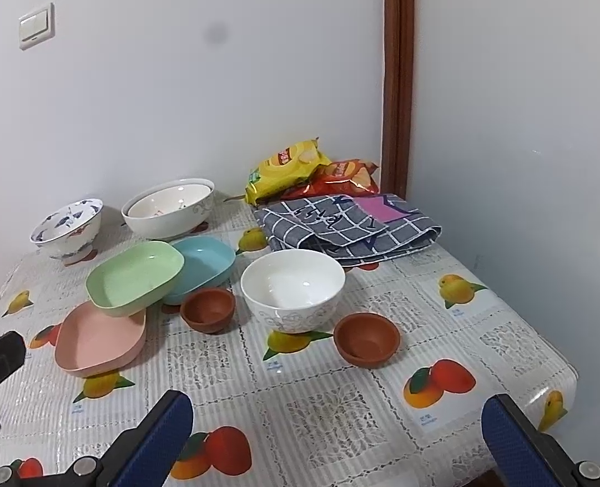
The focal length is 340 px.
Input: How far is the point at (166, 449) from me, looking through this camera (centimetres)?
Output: 8.3 cm.
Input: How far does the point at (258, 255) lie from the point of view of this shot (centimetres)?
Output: About 55.8 cm.
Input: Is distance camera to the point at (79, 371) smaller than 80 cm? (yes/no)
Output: yes
